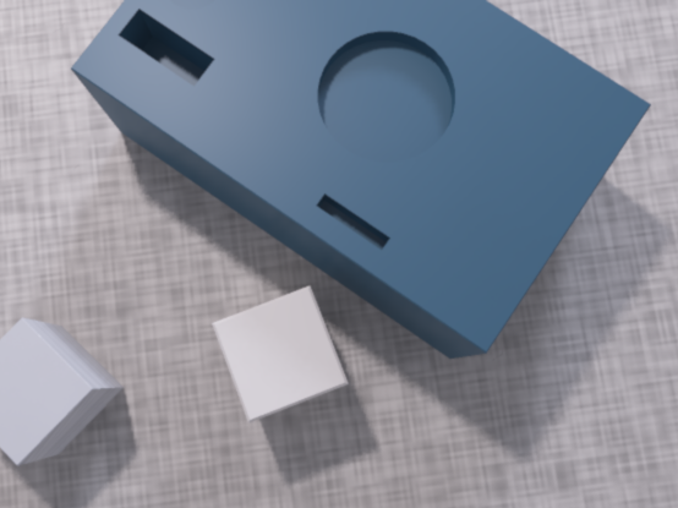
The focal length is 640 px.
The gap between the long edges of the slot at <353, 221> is 6 millimeters.
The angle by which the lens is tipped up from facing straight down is 11 degrees.
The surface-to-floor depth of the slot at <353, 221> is 9 millimeters.
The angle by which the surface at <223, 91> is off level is 0 degrees.
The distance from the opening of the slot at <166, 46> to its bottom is 20 millimeters.
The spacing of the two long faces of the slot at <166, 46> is 13 millimeters.
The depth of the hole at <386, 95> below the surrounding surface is 7 millimeters.
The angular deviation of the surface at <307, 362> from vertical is 90 degrees.
